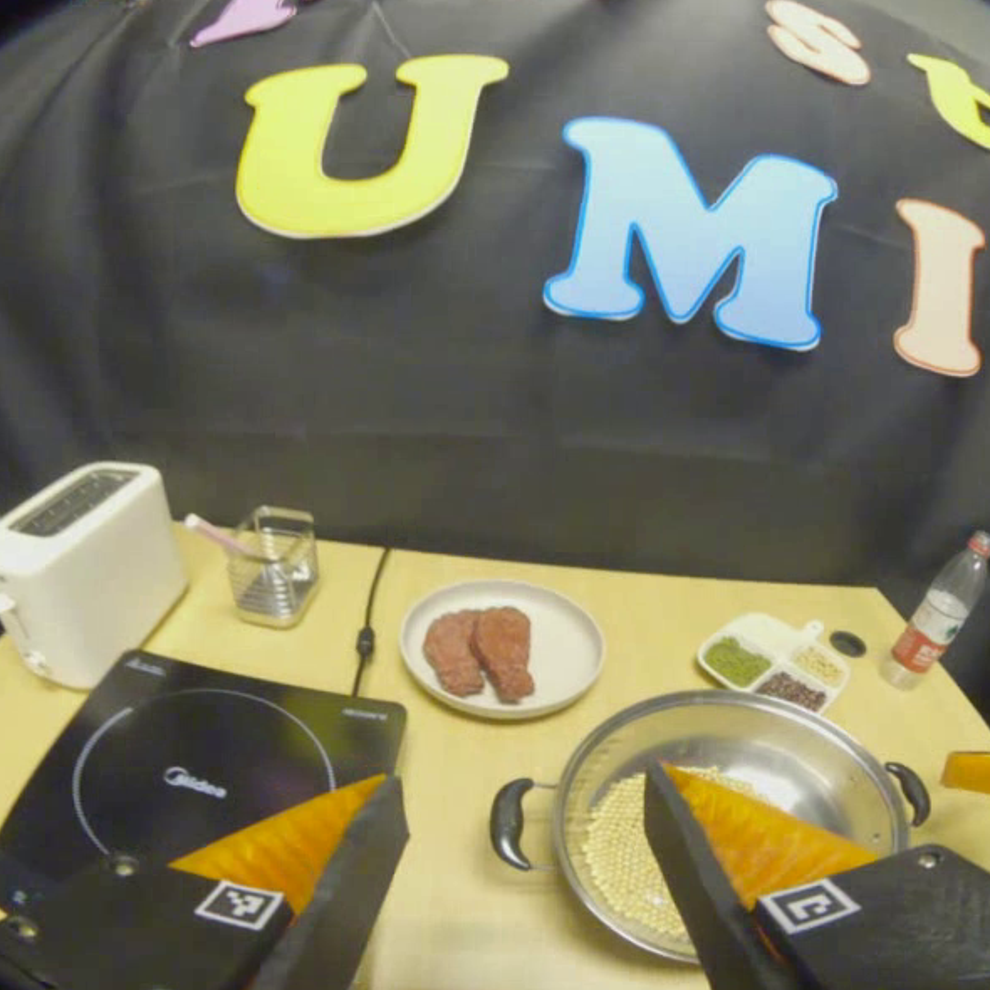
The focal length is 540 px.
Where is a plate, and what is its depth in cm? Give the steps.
Pixel: (567, 648)
Endpoints: (400, 650), (604, 650)
Size in pixels = 604 − 400 = 204 px
True size ≈ 22.4 cm
Distance from the camera = focal length × true size ÷ size in pixels = 540 × 22.4 ÷ 204 = 59.3 cm
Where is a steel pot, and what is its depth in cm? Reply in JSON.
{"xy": [782, 737], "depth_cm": 41.9}
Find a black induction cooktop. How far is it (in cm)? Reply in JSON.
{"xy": [195, 755], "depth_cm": 32.9}
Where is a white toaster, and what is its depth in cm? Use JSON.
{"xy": [78, 561], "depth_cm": 37.0}
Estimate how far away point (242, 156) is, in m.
0.473
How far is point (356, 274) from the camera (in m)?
0.584
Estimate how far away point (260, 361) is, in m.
0.630
